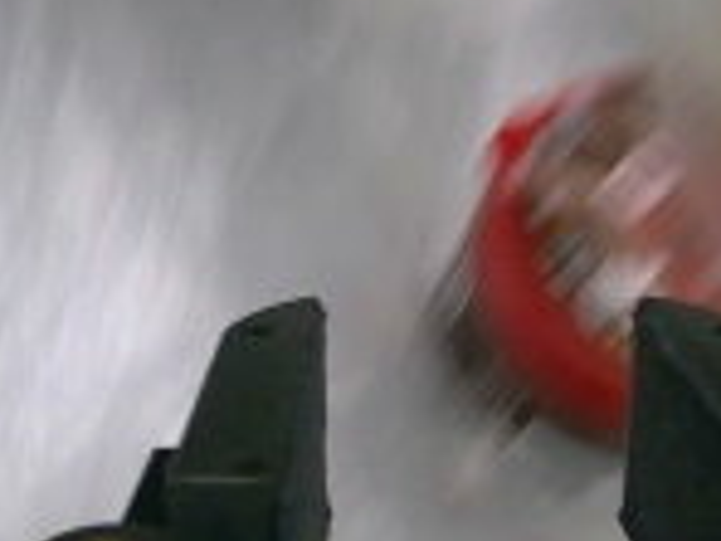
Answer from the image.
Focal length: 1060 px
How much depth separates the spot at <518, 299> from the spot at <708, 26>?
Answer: Approximately 152 mm
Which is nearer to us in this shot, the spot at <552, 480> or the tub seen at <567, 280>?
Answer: The tub seen at <567, 280>
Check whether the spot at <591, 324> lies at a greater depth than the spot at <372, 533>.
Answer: No
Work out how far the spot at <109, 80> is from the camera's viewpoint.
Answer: Approximately 270 mm
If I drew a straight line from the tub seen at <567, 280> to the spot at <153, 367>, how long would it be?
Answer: Approximately 101 mm
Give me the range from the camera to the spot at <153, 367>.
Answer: Approximately 233 mm
